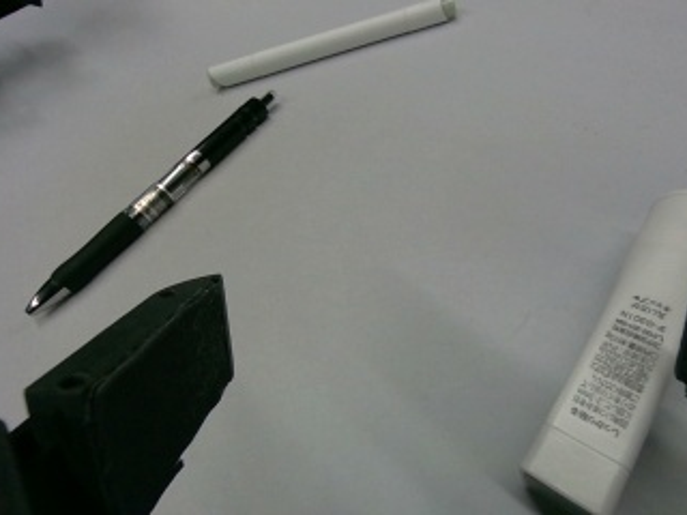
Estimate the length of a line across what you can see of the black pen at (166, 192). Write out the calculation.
Actual span ≈ 14.6 cm
Endpoints: (30, 313), (274, 96)
Span in pixels = √((274 - 30)² + (313 - 96)²) = 327 px
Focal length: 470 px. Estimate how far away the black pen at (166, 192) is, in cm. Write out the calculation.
Depth = focal length × actual span / span in pixels = 470 × 14.6 / 327 = 21.0 cm
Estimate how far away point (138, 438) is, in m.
0.063
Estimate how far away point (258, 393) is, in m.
0.147
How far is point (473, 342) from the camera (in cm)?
14.0
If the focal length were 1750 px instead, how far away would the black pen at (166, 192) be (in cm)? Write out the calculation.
Depth = focal length × actual span / span in pixels = 1750 × 14.6 / 327 = 78.1 cm
